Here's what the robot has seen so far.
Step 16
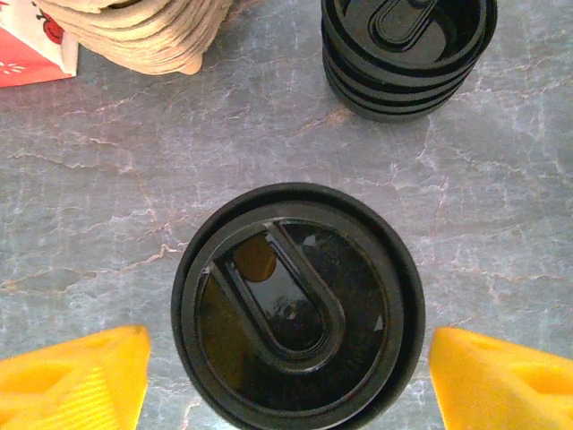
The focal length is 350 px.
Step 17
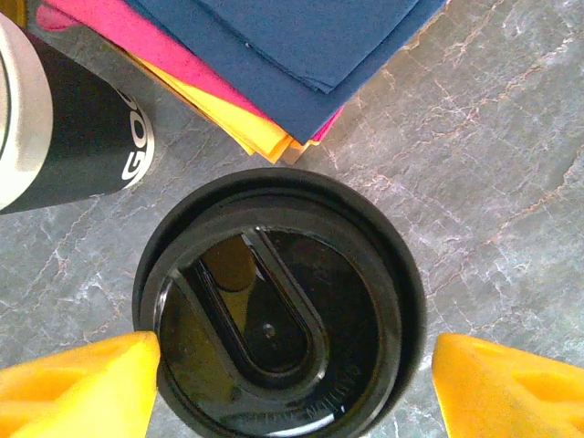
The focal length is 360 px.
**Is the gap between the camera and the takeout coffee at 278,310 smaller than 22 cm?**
yes

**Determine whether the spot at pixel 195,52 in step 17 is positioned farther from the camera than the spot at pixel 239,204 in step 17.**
yes

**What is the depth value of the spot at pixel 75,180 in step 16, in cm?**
26.2

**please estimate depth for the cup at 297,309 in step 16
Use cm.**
11.5

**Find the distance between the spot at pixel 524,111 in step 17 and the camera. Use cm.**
19.5

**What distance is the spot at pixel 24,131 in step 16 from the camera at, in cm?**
27.3

